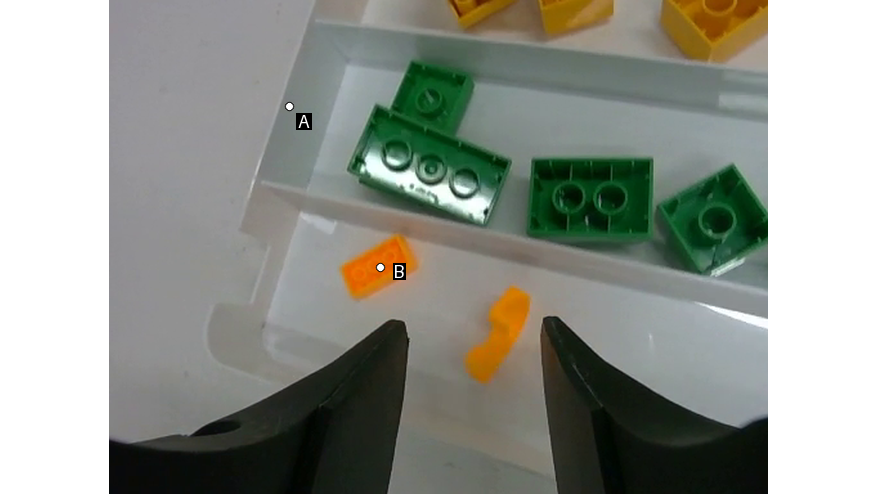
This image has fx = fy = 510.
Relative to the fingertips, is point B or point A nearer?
point B
